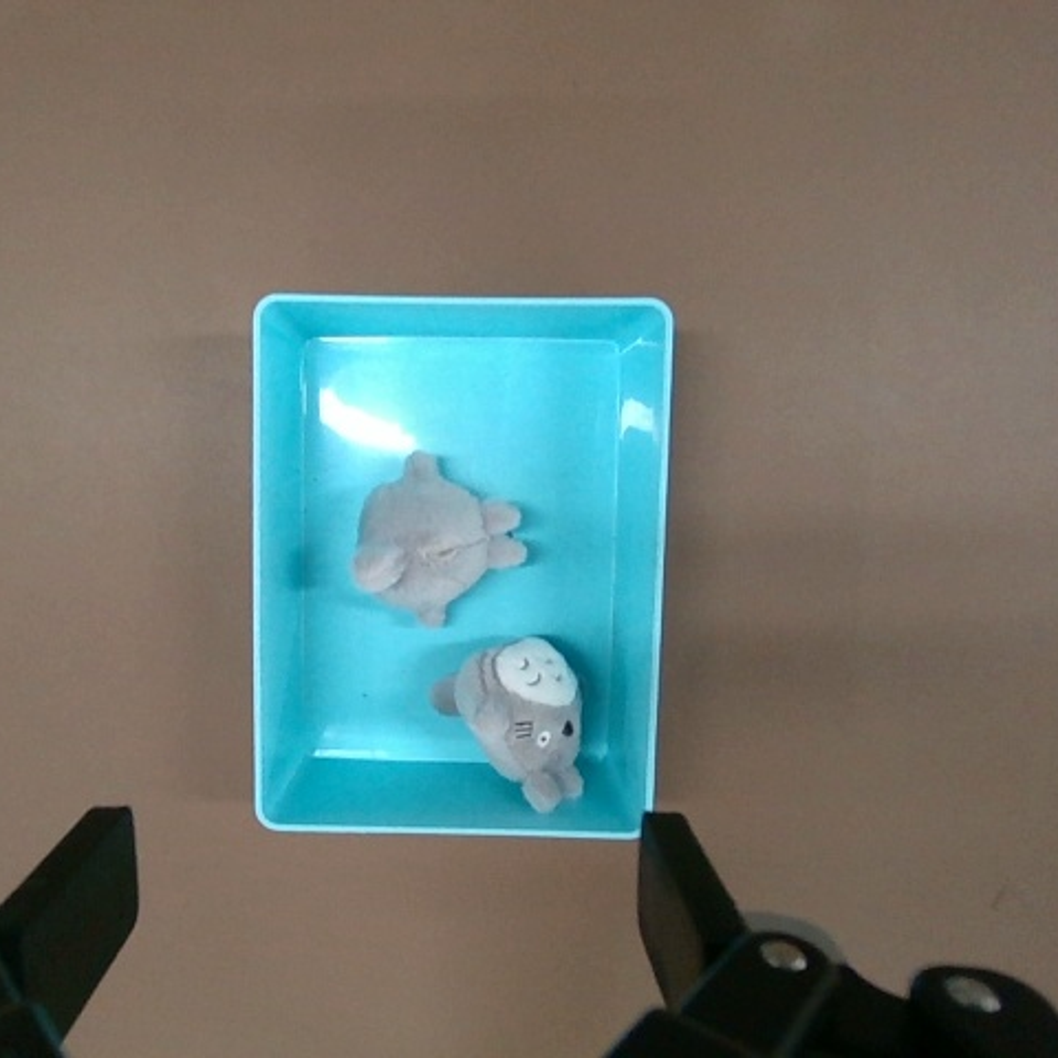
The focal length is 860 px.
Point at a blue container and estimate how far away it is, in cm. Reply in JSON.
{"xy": [534, 395], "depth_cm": 59.3}
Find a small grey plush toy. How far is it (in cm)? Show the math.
Position in the image: (426, 545)
Endpoints: (367, 504), (482, 574)
Size in the image = √((482 − 367)² + (574 − 504)²) = 135 px
Actual size ≈ 8.7 cm
Depth = focal length × actual size / size in the image = 860 × 8.7 / 135 = 55.4 cm
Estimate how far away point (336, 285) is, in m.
0.587
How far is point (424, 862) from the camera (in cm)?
62.4
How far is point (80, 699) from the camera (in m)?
0.616
